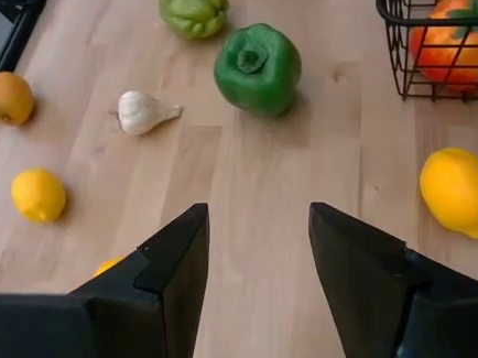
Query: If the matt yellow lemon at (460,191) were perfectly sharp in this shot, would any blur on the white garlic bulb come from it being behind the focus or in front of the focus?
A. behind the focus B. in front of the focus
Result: A.
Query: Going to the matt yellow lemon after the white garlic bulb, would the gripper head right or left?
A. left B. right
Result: B.
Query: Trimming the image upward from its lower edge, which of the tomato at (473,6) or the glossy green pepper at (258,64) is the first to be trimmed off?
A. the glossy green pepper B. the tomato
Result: A.
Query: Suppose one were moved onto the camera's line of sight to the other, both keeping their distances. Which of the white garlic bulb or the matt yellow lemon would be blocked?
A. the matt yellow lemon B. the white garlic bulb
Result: B.
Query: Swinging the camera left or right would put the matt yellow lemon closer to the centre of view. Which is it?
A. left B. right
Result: B.
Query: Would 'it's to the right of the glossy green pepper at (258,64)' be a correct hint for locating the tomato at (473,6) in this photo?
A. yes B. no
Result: A.
